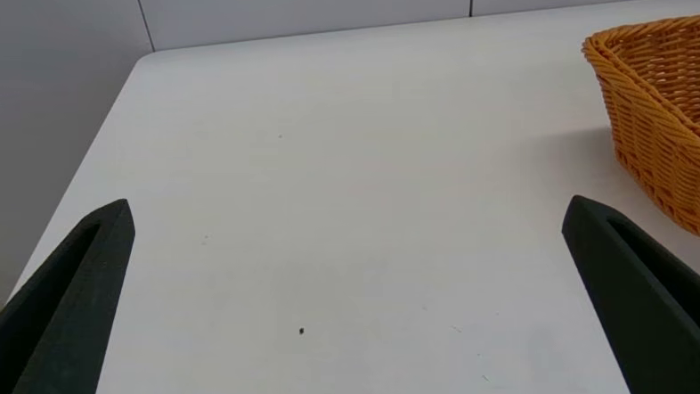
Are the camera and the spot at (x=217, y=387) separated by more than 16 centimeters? Yes.
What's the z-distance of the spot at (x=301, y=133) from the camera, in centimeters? Depth: 54.2 centimeters.
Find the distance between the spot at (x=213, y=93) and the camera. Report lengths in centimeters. About 61.4 centimeters.
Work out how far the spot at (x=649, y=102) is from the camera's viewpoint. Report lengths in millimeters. About 385 millimeters from the camera.
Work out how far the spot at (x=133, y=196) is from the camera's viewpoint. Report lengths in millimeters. Roughly 484 millimeters from the viewpoint.
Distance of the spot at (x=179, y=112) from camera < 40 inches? Yes.
